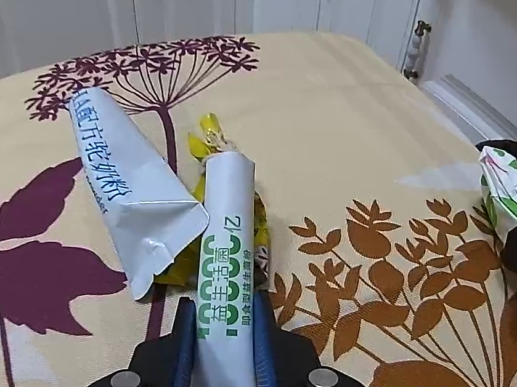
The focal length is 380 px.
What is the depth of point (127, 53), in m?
0.261
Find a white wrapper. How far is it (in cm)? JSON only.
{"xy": [150, 213], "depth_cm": 13.0}
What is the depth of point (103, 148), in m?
0.150
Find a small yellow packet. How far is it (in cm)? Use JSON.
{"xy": [181, 274], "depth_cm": 13.2}
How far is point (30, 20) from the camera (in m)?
0.774
